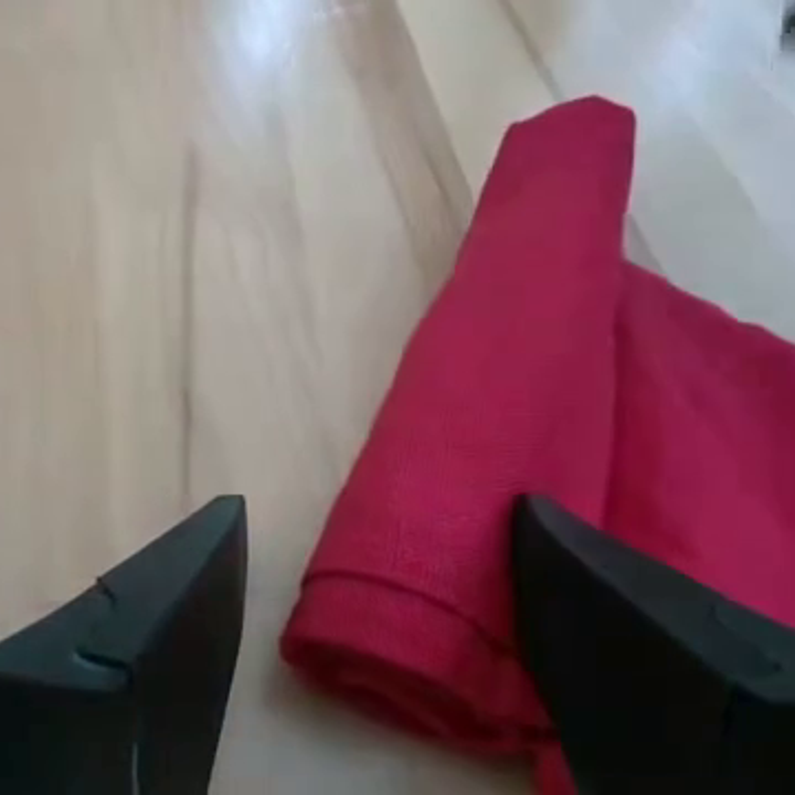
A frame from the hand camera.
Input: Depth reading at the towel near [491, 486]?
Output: ~10.5 centimeters
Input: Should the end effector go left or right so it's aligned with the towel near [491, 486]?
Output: Right
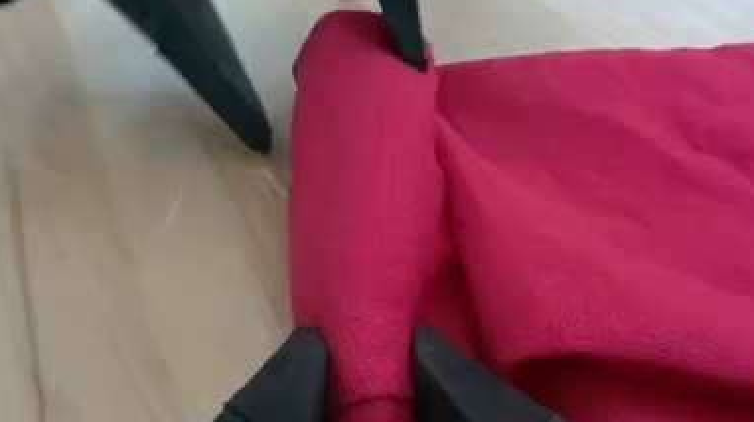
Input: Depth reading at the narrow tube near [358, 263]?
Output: ~11.4 centimeters
